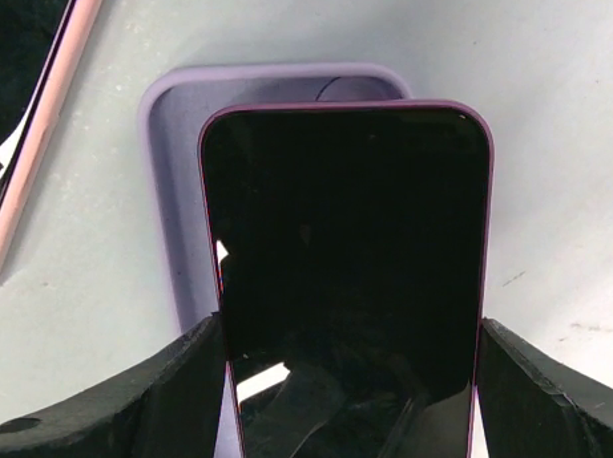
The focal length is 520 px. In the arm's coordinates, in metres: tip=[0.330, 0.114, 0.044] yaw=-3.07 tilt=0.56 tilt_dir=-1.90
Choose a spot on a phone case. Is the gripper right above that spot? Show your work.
Phone case: at (87, 4)
Spot straight below the gripper: (352, 326)
Offset right in the picture: about -0.059 m
Offset up in the picture: about 0.084 m
Picture right, in the arm's axes = (cos(yaw), sin(yaw)) = (cos(-3.07), sin(-3.07)) = (-0.997, -0.072)
Picture up, in the arm's axes = (-sin(yaw), cos(yaw)) = (0.072, -0.997)
Move = offset right * picture right + offset up * picture up = -0.059 * (-0.997, -0.072) + 0.084 * (0.072, -0.997) = (0.065, -0.080) m
Goal = tip + move = (0.330, 0.114) + (0.065, -0.080) = (0.395, 0.034) m
Length of the move = sqrt(0.065^2 + (-0.080)^2) = 0.103 m
Lined up (within 0.02 m)? 0.103 >= 0.02, so no
